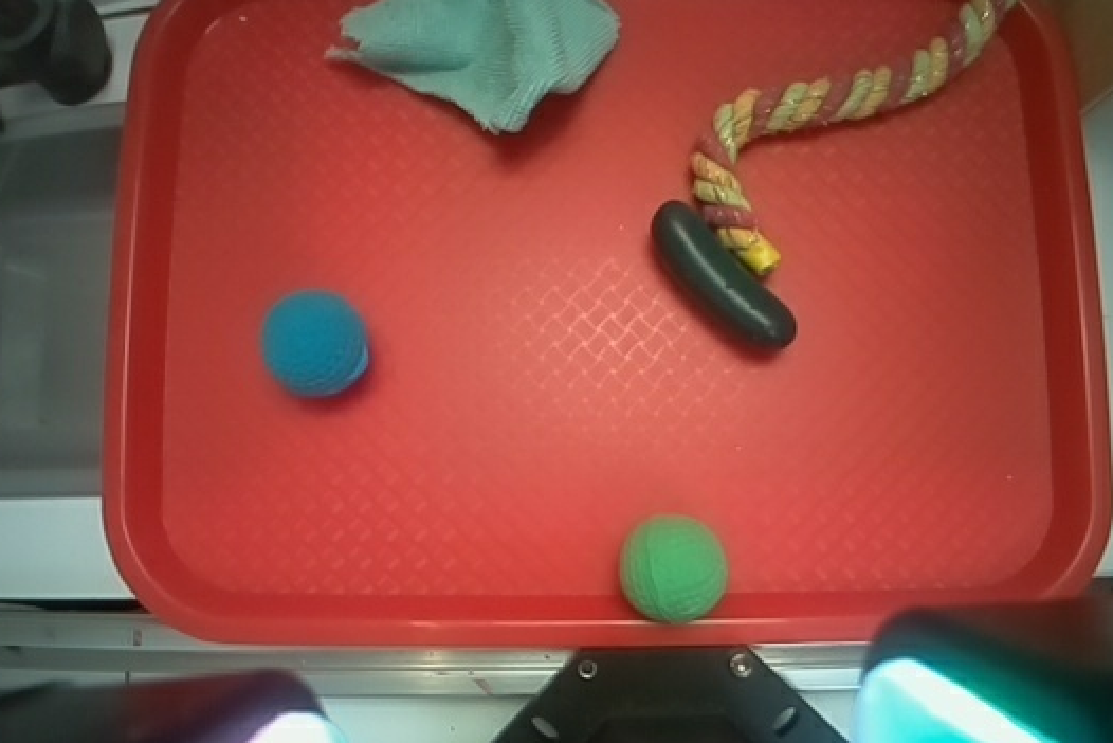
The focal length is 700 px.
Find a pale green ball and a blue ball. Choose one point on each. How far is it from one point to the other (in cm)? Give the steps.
Pale green ball: pixel (671, 568), depth ≈ 24.6 cm
Blue ball: pixel (312, 343), depth ≈ 25.0 cm
Offset in the image plane ≈ 15.2 cm
Depth offset = 25.0 − 24.6 = 0.4 cm
Total distance = √(offset in the image plane² + depth offset²) = √(15.2² + 0.4²) = 15.2 cm
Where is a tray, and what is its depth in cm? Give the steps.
Location: (521, 437)
Edge pixels: (113, 297), (1097, 297)
Size in pixels = 1097 − 113 = 984 px
Physical size ≈ 40.1 cm
Depth = focal length × physical size / size in pixels = 700 × 40.1 / 984 = 28.5 cm
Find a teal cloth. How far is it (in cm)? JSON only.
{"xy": [481, 30], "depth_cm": 27.3}
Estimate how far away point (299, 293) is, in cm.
25.4
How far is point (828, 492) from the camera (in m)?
0.280
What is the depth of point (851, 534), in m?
0.280
